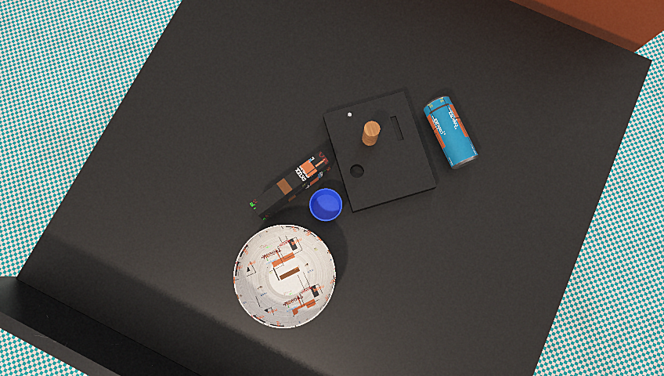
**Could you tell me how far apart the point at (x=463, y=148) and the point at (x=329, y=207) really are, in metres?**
0.270

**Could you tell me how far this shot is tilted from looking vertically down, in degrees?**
11

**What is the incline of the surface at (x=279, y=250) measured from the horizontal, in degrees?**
34

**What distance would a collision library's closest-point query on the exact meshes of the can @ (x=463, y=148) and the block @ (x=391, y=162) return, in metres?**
0.024

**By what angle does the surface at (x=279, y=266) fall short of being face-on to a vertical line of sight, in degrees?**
0

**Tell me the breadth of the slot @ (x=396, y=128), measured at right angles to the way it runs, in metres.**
0.012

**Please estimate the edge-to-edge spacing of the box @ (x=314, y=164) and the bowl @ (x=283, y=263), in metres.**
0.026

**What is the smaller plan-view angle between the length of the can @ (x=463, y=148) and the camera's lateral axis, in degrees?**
67

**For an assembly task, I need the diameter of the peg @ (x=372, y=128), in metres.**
0.028

